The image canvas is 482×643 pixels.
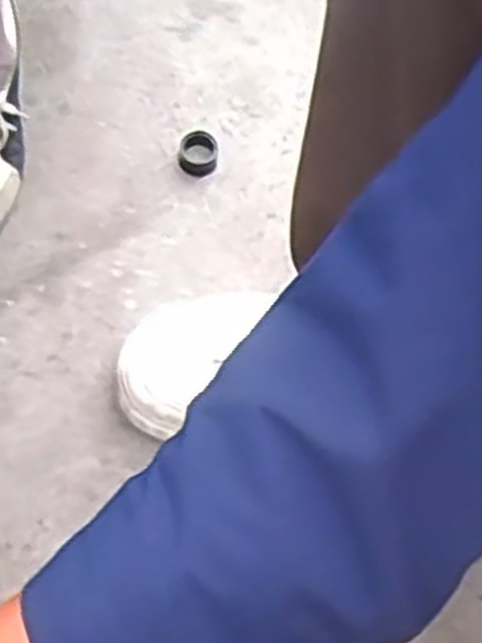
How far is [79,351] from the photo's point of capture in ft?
2.329

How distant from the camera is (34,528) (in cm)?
67.6

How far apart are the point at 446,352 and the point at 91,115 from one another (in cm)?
53.9

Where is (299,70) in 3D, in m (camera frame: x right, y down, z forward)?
(0.052, -0.219, 0.804)

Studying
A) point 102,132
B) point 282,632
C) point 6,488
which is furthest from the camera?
point 102,132

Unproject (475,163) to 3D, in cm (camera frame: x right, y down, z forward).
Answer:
(7.2, -4.8, 28.7)

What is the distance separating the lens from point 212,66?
791 millimetres

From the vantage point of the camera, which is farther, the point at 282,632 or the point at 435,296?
the point at 282,632

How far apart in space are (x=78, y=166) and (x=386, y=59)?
0.423m

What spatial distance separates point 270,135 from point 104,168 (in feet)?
0.464

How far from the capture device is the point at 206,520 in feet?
1.075

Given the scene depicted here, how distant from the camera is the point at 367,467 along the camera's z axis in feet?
0.993

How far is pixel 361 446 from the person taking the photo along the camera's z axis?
11.94 inches

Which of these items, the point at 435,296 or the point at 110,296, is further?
the point at 110,296

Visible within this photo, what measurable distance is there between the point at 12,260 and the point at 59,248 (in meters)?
0.037

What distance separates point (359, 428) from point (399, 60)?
157 mm

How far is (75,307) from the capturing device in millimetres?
722

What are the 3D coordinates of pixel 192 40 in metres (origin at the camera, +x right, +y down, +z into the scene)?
(-0.041, -0.244, 0.795)

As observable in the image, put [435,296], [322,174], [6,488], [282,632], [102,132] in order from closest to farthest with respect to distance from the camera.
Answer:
[435,296], [282,632], [322,174], [6,488], [102,132]

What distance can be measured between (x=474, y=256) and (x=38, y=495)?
18.37 inches

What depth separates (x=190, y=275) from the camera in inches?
28.73

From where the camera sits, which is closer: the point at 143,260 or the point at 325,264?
the point at 325,264

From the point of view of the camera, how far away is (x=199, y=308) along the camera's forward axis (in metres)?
0.697
